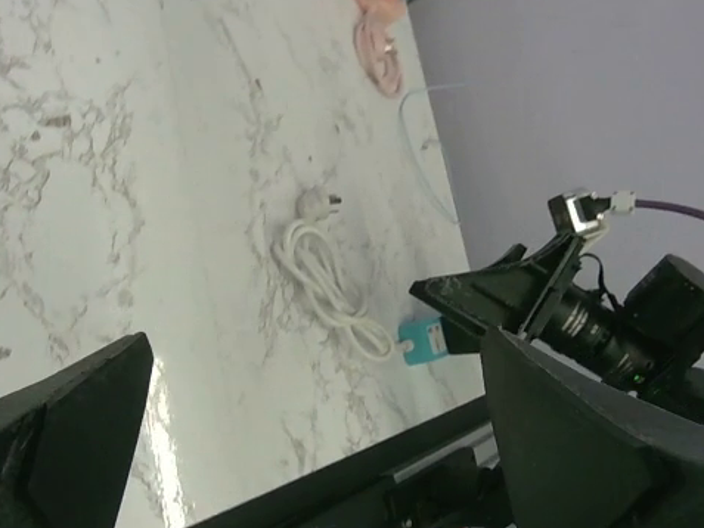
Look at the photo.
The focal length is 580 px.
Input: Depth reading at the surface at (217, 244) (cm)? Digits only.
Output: 49.4
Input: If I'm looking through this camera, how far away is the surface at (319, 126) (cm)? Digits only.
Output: 66.2
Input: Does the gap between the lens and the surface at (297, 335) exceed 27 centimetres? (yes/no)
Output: Yes
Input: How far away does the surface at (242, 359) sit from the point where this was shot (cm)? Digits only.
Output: 48.5
